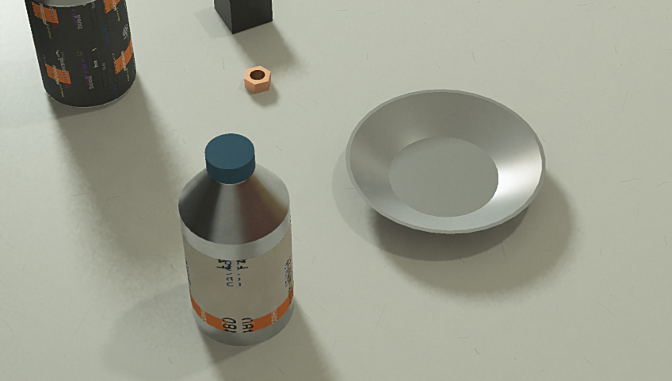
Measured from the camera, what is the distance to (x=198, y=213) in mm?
809

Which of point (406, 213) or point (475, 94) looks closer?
point (406, 213)

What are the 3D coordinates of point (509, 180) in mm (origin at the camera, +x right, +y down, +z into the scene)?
(127, -7, 972)

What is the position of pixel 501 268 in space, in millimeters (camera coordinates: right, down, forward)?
(116, 55, 926)

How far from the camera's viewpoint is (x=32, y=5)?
96.8cm

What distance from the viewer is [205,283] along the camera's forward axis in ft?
2.763

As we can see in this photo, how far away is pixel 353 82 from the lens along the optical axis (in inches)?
41.53

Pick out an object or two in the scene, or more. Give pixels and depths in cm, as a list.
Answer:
- bottle (238,245): 80.6 cm
- nut (257,75): 105.5 cm

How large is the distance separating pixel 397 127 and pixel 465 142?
0.053m

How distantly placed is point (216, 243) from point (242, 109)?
24.8cm

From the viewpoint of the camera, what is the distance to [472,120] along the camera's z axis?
100.8cm

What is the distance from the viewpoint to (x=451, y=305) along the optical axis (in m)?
0.904

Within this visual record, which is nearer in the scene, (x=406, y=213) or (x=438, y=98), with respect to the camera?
(x=406, y=213)

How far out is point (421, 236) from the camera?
947mm

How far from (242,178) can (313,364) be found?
150mm

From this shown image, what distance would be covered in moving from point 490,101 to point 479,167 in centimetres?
5.5

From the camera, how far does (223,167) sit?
2.579 ft
